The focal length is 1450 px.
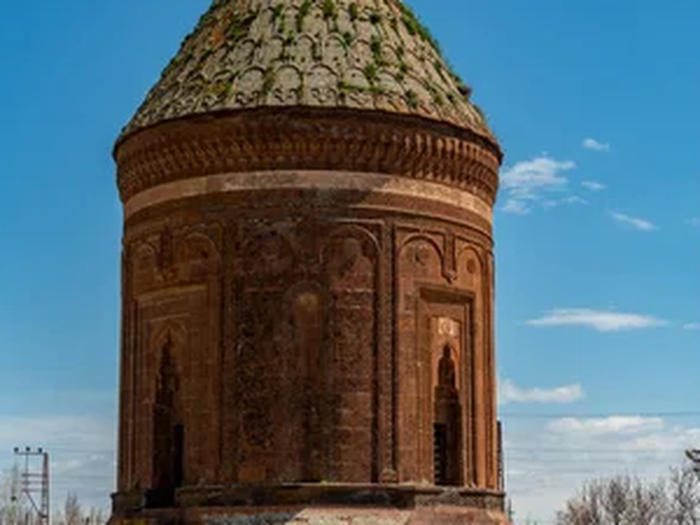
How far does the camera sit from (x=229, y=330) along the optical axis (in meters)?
24.3

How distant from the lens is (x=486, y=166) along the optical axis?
2654 centimetres

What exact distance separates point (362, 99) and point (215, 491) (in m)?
7.04

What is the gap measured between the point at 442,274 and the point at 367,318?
1.79 meters

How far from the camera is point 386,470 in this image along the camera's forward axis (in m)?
23.9

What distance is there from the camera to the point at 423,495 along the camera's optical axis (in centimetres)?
2412

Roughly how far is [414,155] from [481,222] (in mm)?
2224

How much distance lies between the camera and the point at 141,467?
83.6 ft

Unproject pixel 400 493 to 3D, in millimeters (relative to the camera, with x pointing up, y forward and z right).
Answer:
(-3820, 23890, 828)

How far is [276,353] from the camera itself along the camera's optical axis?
24084 millimetres

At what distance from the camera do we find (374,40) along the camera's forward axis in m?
26.2

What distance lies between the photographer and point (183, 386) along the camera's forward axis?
25.1 meters

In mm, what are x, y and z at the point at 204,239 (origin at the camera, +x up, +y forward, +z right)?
(397, 25033, -2496)

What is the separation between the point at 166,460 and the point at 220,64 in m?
7.10

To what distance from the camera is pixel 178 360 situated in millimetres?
25206

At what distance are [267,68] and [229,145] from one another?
5.27ft

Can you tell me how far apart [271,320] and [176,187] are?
10.4ft

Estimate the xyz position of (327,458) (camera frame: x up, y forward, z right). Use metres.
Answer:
(-3.21, 23.72, -0.36)
